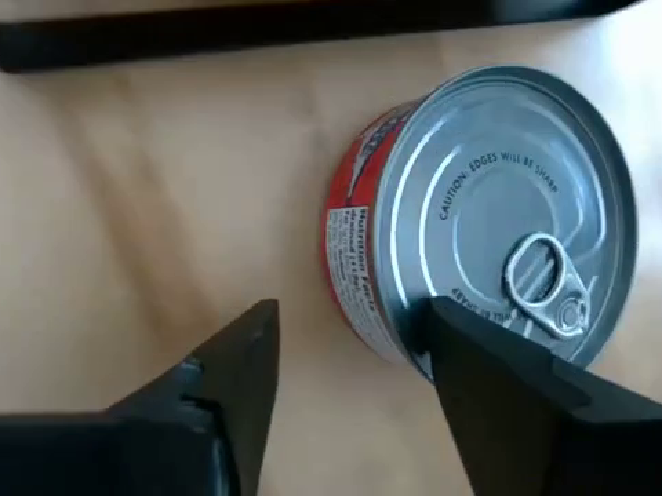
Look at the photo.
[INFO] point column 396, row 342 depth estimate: 11cm
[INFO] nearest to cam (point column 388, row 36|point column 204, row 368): point column 204, row 368
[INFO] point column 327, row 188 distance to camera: 13cm
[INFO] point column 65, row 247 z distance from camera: 10cm
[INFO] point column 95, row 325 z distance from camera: 11cm
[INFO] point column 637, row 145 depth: 18cm
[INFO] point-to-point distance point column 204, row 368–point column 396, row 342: 5cm
